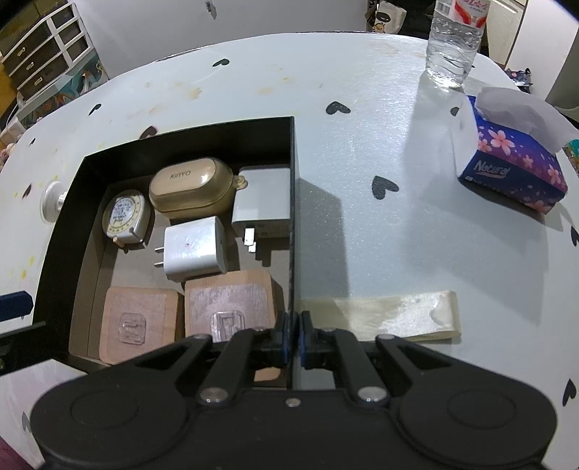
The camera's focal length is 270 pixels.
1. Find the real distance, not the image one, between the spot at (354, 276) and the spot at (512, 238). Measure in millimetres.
160 millimetres
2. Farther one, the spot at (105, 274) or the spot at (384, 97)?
the spot at (384, 97)
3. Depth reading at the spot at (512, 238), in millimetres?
188 millimetres
